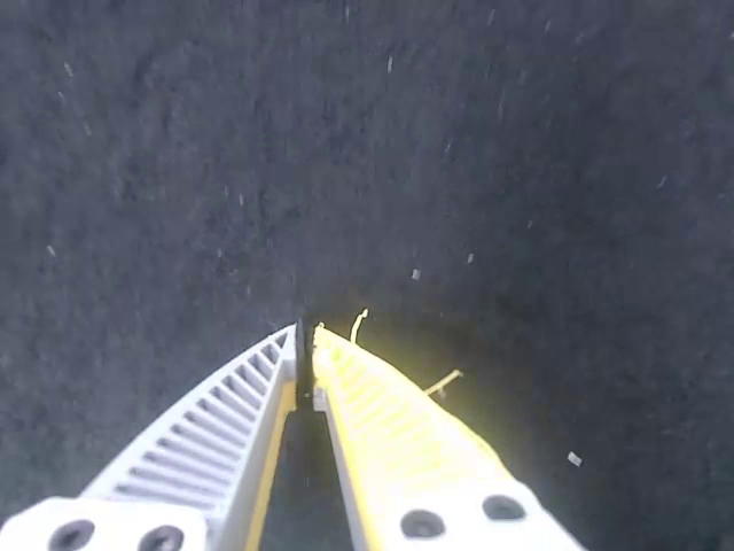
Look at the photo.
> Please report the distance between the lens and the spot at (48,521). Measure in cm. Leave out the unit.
6.8
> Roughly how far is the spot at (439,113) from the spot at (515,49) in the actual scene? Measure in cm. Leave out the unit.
3.0
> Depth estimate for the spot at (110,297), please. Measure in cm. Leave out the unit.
13.2
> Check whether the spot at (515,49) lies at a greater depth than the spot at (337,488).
yes
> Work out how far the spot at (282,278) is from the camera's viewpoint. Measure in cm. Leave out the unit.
13.7
